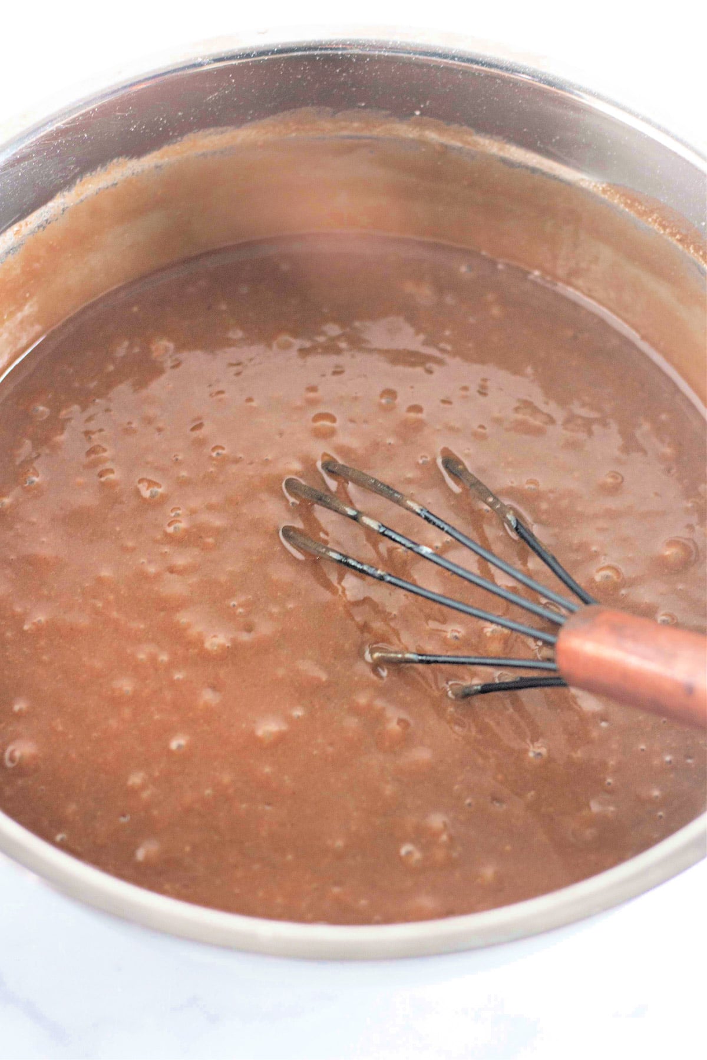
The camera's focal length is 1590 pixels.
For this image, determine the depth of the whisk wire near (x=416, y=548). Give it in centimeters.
42.0 centimeters
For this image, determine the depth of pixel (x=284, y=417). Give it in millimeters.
489 millimeters
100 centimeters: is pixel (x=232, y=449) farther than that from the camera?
no
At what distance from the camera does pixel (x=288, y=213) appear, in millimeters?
531 millimeters
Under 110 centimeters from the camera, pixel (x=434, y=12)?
yes
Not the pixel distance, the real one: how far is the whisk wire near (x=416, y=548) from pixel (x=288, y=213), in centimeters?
16.2 centimeters
